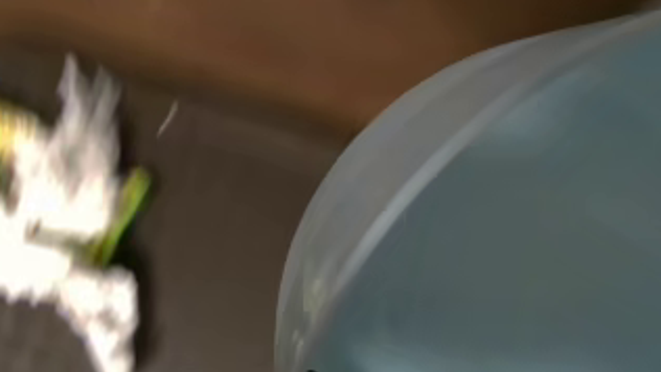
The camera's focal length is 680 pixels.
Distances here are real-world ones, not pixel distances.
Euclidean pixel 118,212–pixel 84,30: 118 millimeters
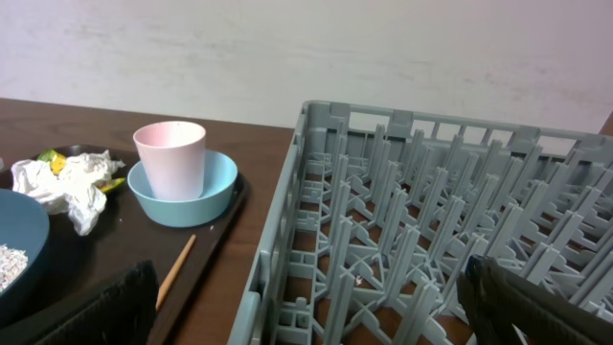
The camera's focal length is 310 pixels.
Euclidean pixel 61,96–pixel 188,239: 519 millimeters
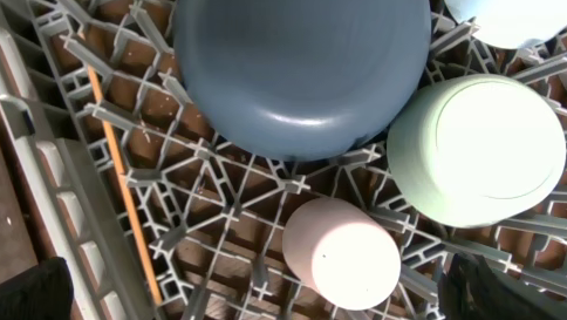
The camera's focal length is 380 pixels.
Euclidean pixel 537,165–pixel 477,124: 47 millimeters
